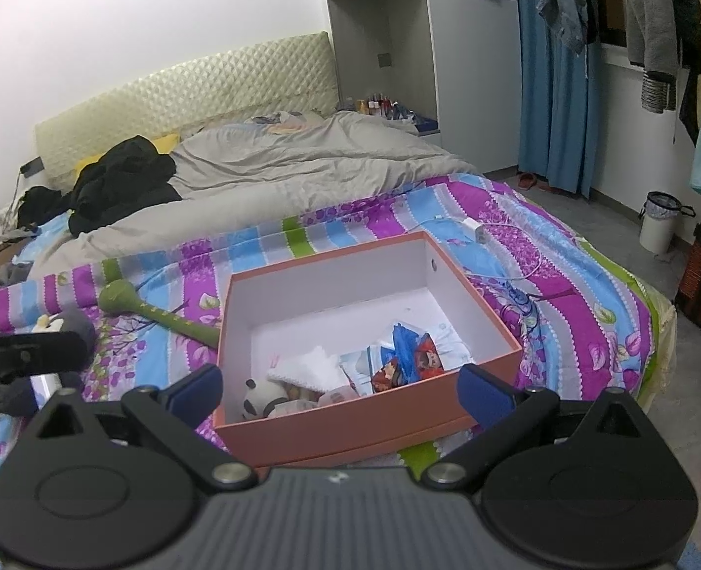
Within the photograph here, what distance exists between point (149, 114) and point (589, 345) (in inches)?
86.33

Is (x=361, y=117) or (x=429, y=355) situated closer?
(x=429, y=355)

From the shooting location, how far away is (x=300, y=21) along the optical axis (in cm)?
178.5

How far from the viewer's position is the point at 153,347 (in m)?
0.631

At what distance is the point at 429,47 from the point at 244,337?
6.192 feet

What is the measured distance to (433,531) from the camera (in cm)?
4.7

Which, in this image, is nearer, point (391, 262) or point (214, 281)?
point (391, 262)

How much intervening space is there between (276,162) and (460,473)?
1.189m

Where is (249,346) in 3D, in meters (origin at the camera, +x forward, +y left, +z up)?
(0.591, 0.167, -0.103)

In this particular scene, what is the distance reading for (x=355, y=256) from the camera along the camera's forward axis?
0.607 metres

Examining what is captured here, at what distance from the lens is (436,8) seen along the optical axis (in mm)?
1539

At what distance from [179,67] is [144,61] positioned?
23.7 cm

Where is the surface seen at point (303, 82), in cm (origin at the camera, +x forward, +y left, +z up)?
(191.3, 26.7, 118.4)

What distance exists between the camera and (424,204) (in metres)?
0.884

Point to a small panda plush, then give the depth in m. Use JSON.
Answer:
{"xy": [259, 398], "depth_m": 0.432}

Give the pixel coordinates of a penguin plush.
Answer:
[65, 324]

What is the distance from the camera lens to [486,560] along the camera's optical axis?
4.0 centimetres

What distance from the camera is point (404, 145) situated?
1.206m

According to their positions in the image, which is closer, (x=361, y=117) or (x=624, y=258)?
(x=361, y=117)

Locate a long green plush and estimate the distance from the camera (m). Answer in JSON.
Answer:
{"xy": [159, 315], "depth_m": 0.668}

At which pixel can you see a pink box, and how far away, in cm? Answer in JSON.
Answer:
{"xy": [325, 262], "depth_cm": 60.2}
